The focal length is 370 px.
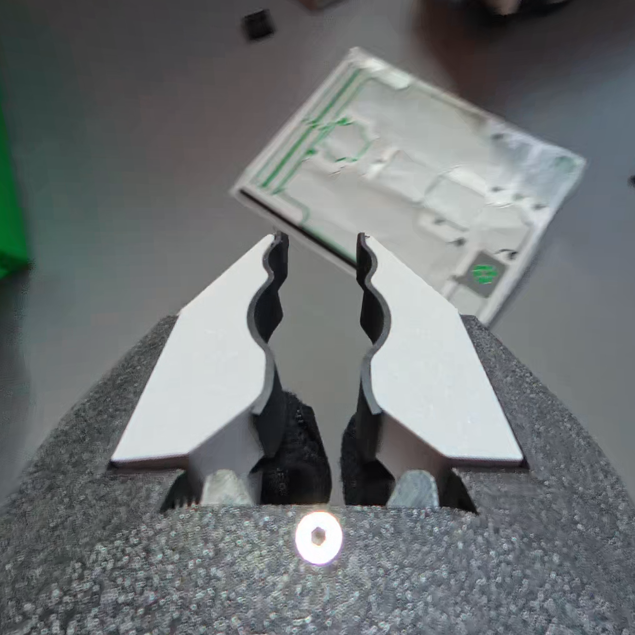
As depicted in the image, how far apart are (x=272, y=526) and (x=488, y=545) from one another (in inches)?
1.14

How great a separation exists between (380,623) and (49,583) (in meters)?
0.042

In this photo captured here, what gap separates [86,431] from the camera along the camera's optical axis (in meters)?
0.071

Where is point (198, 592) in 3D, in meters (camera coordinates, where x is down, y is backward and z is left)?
(0.033, -0.049, 0.014)

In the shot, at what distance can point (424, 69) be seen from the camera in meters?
0.198

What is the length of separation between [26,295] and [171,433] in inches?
7.34

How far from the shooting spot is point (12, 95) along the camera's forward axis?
0.224m

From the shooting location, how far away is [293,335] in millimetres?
182

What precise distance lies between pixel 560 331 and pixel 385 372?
13.2 cm

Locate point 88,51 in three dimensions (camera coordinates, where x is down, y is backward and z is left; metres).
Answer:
(-0.171, -0.224, 0.146)

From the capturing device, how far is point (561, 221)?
17.7 centimetres

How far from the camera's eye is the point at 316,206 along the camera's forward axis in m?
0.191

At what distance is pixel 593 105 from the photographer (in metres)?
0.184

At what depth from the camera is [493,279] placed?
6.89 inches

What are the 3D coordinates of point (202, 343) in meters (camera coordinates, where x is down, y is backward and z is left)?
(0.006, -0.088, 0.026)

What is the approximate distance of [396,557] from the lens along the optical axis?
51 millimetres

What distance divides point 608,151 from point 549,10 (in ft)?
0.304
